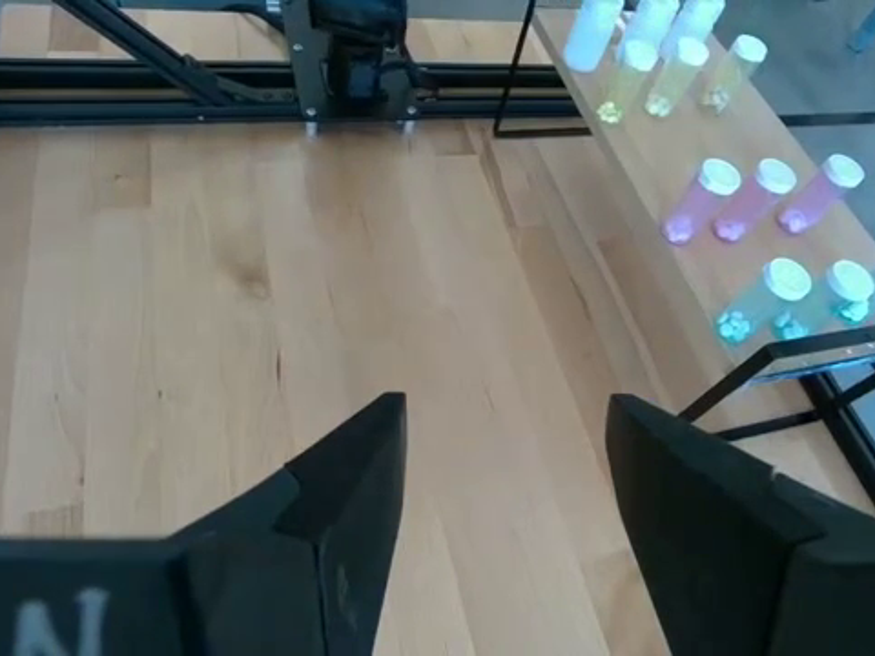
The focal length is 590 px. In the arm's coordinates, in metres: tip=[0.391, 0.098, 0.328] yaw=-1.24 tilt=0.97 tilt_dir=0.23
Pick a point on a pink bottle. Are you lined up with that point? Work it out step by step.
Pink bottle: pixel (837, 179)
Going straight down, the gripper lands at: (382, 642)
Offset right in the image: about 0.292 m
Offset up in the image: about 0.277 m
Image right, in the arm's axes = (cos(yaw), sin(yaw)) = (cos(-1.24), sin(-1.24)) = (0.325, -0.946)
Image up, in the arm's axes = (-sin(yaw), cos(yaw)) = (0.946, 0.325)
Move = offset right * image right + offset up * image up = 0.292 * (0.325, -0.946) + 0.277 * (0.946, 0.325) = (0.357, -0.186) m
Goal = tip + move = (0.391, 0.098) + (0.357, -0.186) = (0.748, -0.088) m
Length of the move = sqrt(0.357^2 + (-0.186)^2) = 0.403 m
Lined up (within 0.02 m)? 0.403 >= 0.02, so no
